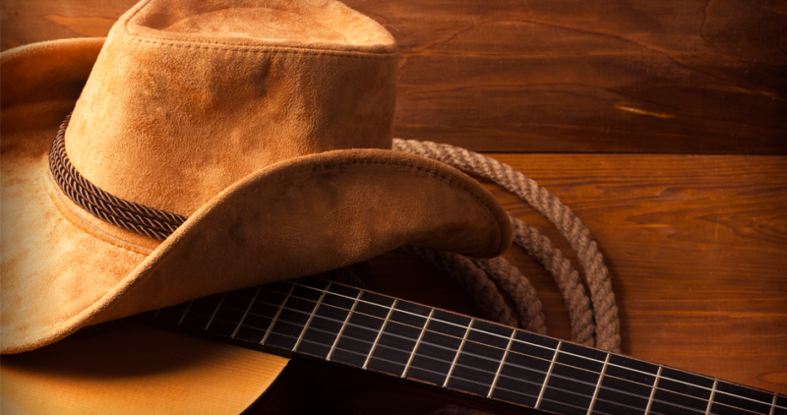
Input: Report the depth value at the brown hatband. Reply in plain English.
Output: I'd say 10.6 inches.
